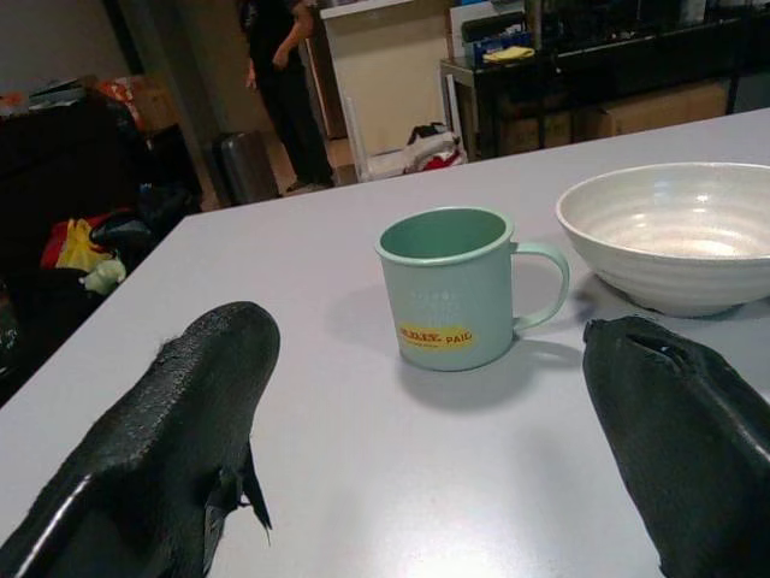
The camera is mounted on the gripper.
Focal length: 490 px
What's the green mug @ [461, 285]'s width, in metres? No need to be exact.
Around 0.10 metres, I'd say.
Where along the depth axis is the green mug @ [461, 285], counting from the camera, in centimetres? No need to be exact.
Somewhere near 26 centimetres.
